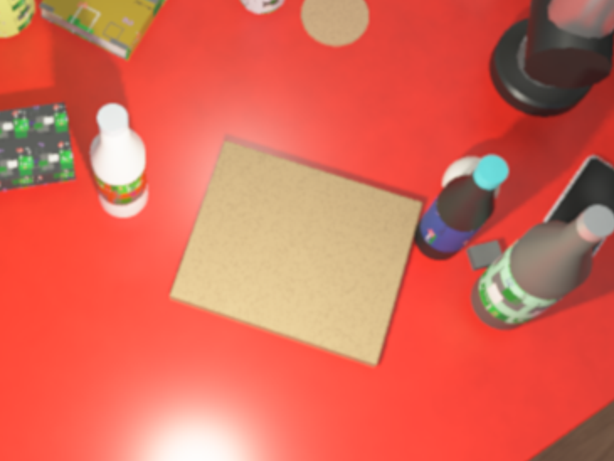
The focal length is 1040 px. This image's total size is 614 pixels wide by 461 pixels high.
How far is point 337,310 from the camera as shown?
1226 mm

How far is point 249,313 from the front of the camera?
1.212 metres

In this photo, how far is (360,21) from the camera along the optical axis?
1367 mm

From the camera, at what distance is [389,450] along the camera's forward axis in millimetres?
1205

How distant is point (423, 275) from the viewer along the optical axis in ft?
4.181

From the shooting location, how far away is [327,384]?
4.000 feet

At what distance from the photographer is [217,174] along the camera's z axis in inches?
49.61

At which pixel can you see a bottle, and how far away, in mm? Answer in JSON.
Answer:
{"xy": [118, 164], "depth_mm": 1104}

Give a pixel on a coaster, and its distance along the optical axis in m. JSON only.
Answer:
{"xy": [335, 15], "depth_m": 1.365}

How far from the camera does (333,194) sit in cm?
127.0
